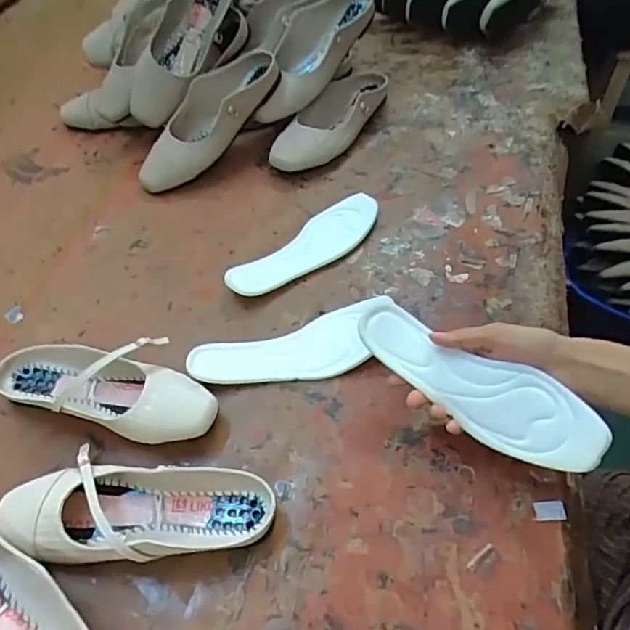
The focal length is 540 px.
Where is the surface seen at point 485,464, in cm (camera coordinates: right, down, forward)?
(15.2, 13.3, 48.3)

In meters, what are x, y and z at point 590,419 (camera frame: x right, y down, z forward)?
(0.208, 0.079, 0.408)

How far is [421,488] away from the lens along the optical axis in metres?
0.474

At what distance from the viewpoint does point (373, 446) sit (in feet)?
1.645

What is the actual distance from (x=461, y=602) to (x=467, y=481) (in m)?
0.098

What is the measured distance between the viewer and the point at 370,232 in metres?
0.687

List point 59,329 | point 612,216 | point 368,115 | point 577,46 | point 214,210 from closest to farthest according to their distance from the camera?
point 59,329 < point 214,210 < point 368,115 < point 577,46 < point 612,216

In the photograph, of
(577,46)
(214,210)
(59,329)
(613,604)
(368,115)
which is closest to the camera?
(613,604)

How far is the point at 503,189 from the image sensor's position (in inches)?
27.92

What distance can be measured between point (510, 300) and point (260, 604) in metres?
0.395

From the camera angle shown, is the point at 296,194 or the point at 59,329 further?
the point at 296,194

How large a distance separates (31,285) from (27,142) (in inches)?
15.26

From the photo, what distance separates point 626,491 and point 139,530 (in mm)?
451

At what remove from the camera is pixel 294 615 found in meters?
0.417

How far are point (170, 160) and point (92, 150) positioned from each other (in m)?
0.238

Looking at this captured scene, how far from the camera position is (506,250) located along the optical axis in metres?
0.642

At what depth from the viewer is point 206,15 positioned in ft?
2.838

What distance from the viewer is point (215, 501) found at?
47.0 centimetres

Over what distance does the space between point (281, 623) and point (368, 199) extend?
495 mm

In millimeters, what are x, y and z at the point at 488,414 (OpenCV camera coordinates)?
(147, 85, 458)

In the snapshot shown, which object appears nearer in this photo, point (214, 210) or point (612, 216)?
point (214, 210)

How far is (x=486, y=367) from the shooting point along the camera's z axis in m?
0.462

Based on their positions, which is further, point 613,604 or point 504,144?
point 504,144
